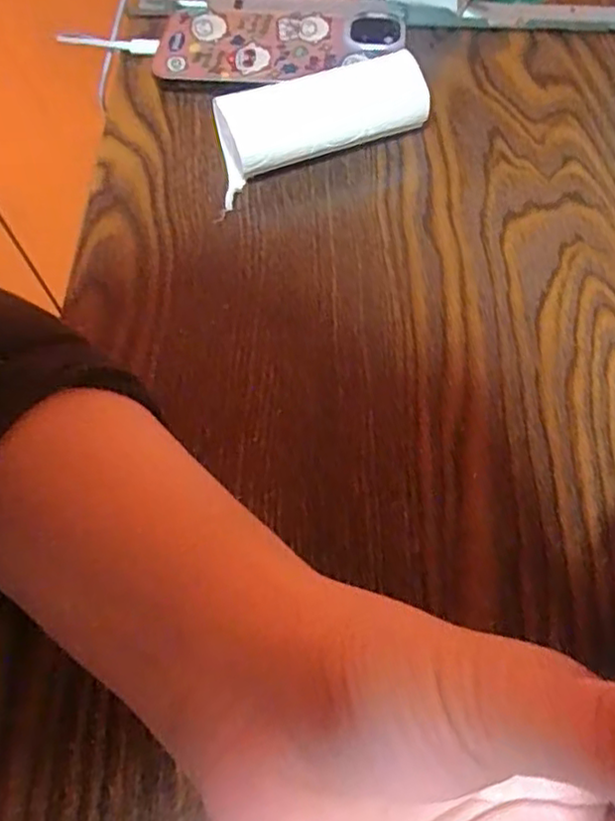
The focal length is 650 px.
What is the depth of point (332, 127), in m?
0.311
